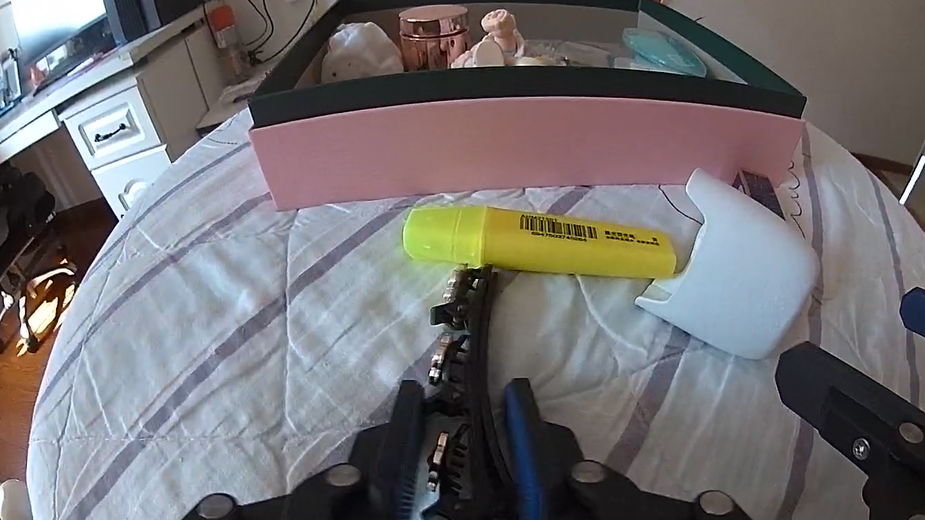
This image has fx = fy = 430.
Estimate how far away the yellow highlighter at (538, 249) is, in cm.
16.3
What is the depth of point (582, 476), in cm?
7.7
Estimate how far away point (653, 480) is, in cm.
10.3
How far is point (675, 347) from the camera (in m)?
0.13
